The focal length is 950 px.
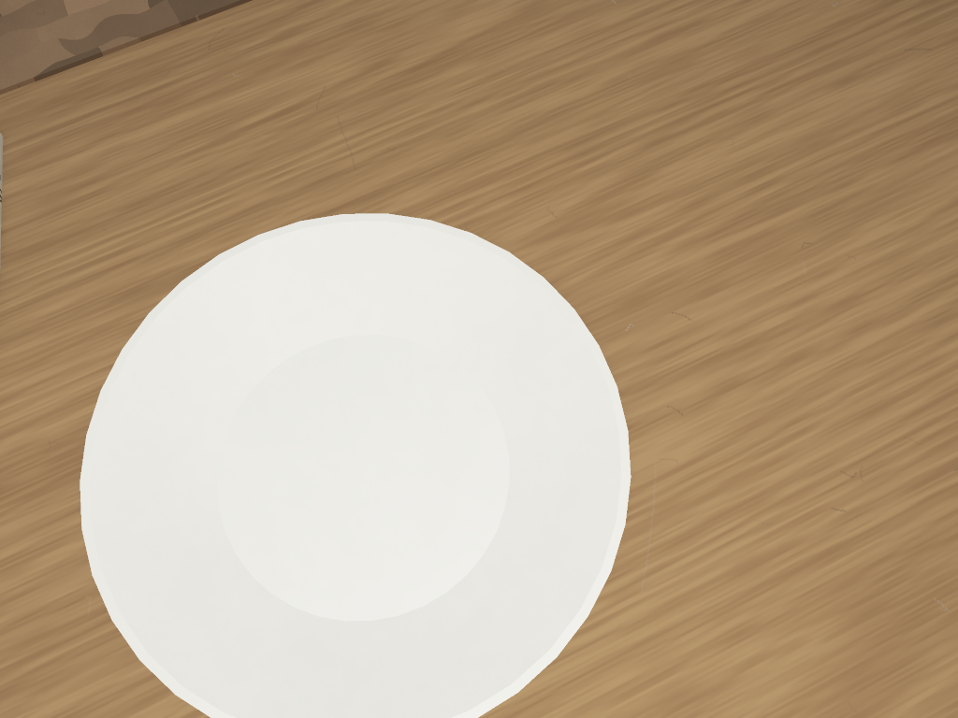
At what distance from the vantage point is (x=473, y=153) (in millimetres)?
373

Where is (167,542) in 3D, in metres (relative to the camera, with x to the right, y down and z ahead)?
(-0.101, 0.060, 0.309)

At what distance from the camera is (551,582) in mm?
300

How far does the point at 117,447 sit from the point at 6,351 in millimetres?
70

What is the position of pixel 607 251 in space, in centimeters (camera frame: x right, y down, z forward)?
(4.8, -4.1, 35.8)

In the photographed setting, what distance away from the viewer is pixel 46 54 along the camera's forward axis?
387 mm

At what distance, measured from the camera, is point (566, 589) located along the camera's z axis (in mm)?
296

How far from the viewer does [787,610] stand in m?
0.312

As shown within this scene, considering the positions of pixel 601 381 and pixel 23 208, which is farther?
pixel 23 208

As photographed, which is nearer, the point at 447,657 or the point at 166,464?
the point at 447,657

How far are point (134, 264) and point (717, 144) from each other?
22.9cm

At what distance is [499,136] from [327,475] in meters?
0.150

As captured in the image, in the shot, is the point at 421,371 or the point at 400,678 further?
the point at 421,371

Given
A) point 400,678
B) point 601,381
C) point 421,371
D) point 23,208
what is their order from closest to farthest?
1. point 400,678
2. point 601,381
3. point 421,371
4. point 23,208

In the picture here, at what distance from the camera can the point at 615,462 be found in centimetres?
30.6

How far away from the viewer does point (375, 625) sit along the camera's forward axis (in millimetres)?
307

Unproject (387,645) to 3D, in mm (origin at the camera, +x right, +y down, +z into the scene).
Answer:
(-29, 91, 302)

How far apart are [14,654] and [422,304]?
177 mm

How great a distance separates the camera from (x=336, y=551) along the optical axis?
316 millimetres

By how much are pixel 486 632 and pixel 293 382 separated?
0.360 ft

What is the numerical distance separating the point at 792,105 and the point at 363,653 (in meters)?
0.265

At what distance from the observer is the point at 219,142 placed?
1.232ft

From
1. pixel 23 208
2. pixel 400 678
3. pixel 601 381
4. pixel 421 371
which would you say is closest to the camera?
pixel 400 678
